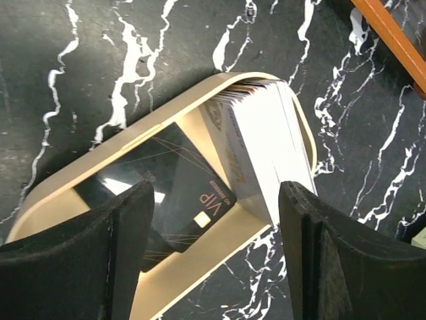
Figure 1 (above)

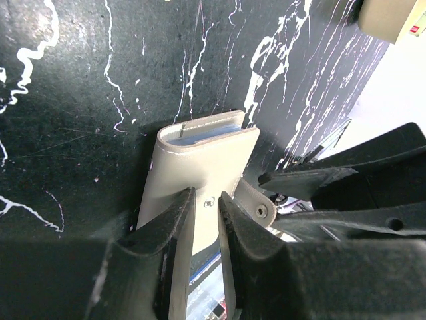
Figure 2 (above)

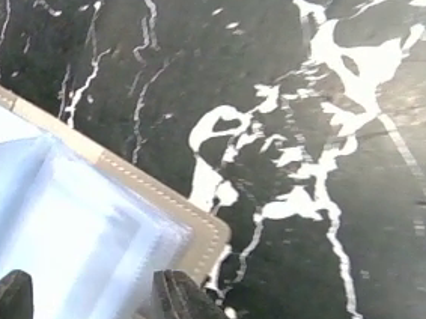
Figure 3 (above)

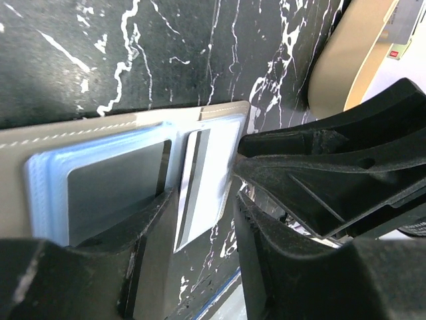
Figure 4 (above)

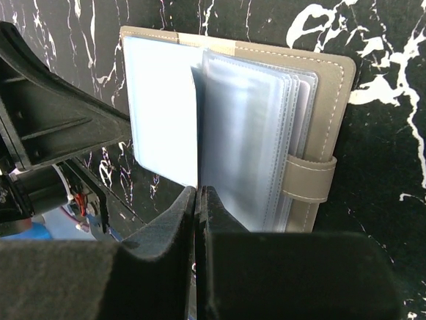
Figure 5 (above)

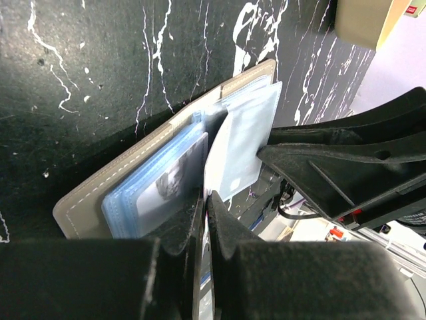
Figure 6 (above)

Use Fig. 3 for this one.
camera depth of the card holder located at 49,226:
22 centimeters
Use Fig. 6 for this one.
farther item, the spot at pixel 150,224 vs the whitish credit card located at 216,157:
The whitish credit card located at 216,157
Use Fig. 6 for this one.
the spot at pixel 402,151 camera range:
16 centimeters
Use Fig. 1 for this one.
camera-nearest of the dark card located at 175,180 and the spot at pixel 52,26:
The spot at pixel 52,26
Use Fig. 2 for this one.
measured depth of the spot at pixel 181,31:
10 centimeters
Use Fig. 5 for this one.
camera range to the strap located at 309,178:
13 centimeters
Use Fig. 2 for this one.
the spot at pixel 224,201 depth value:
12 centimeters
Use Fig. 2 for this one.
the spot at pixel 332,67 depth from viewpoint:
29 centimeters
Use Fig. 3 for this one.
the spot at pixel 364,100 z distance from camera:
21 centimeters
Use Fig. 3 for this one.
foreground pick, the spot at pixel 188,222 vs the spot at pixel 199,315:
The spot at pixel 199,315
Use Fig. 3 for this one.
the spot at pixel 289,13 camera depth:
21 centimeters
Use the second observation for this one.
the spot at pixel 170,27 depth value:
10 centimeters
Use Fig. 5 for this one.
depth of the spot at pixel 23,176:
37 centimeters
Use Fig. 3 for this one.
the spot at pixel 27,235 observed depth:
22 centimeters
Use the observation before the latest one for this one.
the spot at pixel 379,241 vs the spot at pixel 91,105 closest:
The spot at pixel 379,241
